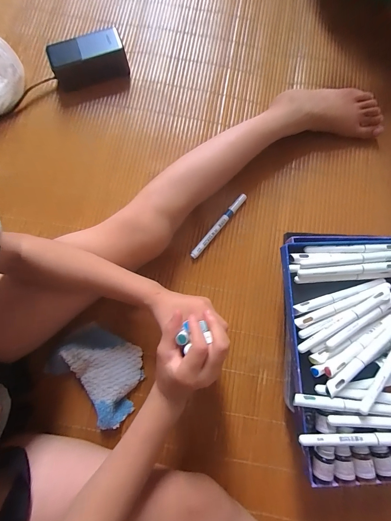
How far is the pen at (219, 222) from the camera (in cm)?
43.4
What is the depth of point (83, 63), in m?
0.454
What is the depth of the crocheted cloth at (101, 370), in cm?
38.0
